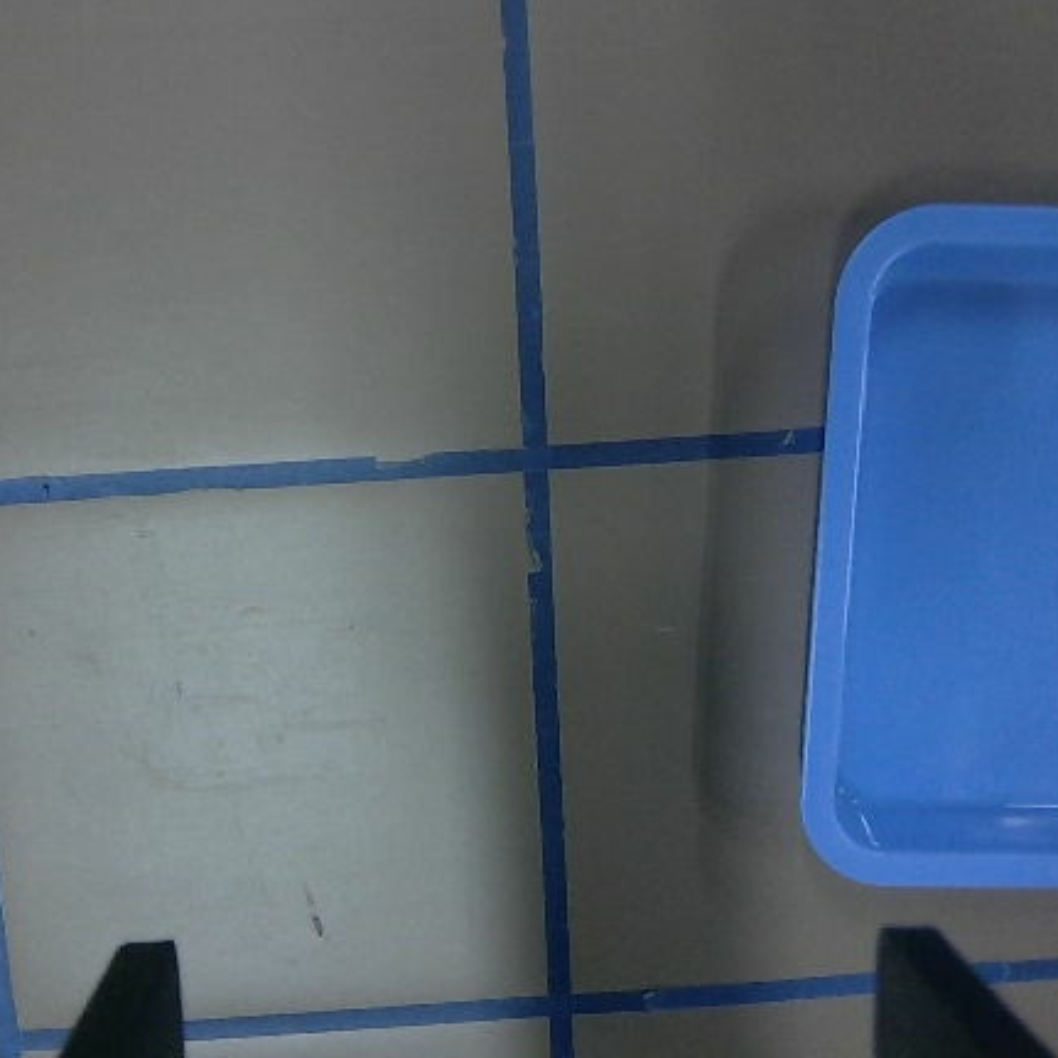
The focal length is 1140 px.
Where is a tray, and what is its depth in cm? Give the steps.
Location: (965, 575)
Opposite edges: (1006, 207), (1006, 887)
Apparent size = 887 - 207 = 680 px
True size ≈ 26.4 cm
Distance = focal length · true size / apparent size = 1140 · 26.4 / 680 = 44.3 cm
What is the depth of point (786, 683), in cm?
47.3
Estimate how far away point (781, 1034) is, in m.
0.499
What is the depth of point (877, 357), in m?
0.451
